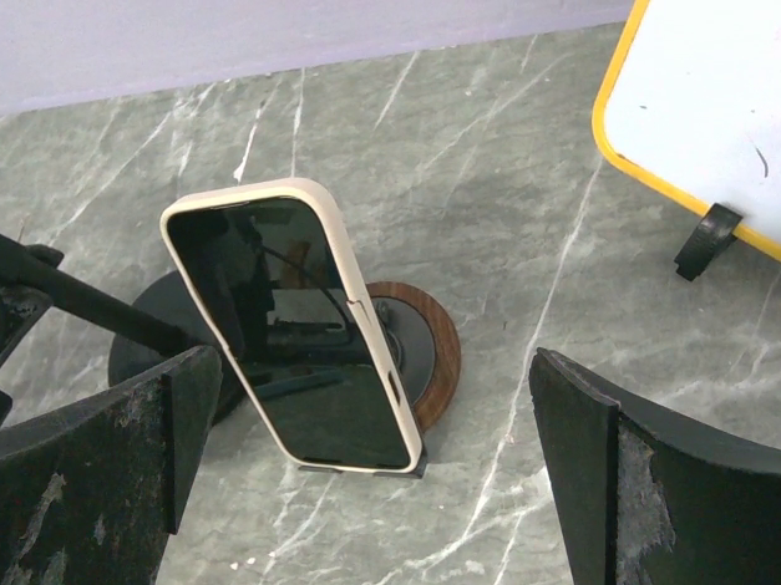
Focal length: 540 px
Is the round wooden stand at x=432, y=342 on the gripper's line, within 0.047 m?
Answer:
no
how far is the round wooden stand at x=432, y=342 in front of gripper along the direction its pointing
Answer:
0.084 m
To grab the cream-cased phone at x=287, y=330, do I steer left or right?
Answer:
left
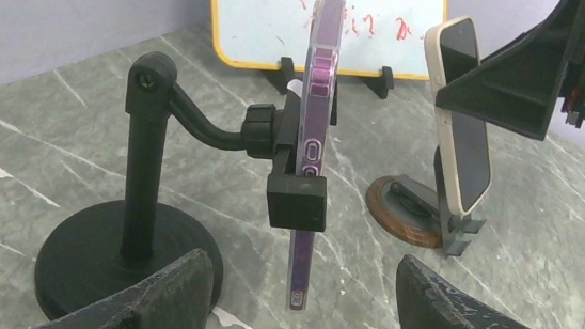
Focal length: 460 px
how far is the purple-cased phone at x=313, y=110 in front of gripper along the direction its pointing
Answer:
0.046 m
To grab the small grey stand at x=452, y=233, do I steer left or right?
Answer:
right
